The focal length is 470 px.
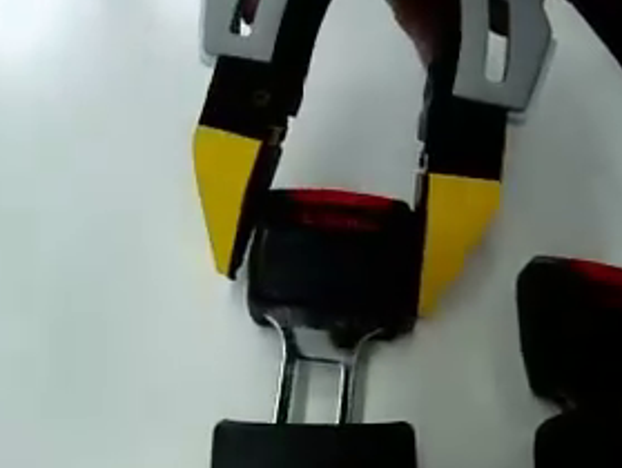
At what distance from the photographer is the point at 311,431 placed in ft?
0.325

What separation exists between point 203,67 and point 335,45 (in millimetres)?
74

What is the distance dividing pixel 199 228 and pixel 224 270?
32mm

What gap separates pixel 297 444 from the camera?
0.097 m

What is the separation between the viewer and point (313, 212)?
0.490 feet

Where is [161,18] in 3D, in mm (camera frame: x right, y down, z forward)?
(-101, -161, 304)

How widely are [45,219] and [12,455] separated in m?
0.105

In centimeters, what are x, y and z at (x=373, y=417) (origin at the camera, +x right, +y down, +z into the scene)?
(1.9, 5.5, 13.4)

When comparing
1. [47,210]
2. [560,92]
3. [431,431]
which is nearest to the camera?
[431,431]

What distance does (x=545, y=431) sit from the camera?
0.113 m

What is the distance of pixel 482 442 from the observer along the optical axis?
0.128 metres

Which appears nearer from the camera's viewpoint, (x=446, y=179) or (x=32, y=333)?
(x=446, y=179)

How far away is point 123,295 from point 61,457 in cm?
6.3

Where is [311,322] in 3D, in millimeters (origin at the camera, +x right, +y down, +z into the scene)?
(0, 26, 140)

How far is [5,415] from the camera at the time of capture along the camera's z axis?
0.447 ft

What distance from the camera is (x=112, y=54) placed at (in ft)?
0.910

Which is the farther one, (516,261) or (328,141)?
(328,141)

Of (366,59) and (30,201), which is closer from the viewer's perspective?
(30,201)

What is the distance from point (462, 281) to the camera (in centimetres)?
16.4

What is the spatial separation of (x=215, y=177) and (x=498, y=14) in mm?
99

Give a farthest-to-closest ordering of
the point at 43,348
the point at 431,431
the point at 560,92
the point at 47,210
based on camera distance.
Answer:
the point at 560,92, the point at 47,210, the point at 43,348, the point at 431,431

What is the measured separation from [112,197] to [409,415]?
5.91 inches

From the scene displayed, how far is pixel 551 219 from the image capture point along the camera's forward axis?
18.4 cm
